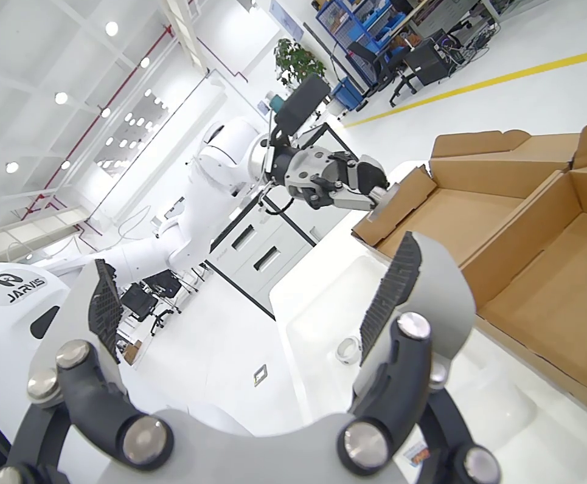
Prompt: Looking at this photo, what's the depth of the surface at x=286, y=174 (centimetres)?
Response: Looks like 39.9 cm.

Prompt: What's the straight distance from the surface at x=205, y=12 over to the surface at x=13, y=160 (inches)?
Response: Looks like 169.6 in.

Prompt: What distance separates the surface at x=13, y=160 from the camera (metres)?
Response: The depth is 4.010 m.

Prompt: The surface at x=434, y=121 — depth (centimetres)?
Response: 274.1 cm from the camera.

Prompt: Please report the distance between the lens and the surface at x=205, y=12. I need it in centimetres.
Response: That's 530.3 cm.

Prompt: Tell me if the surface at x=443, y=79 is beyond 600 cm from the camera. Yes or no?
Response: no

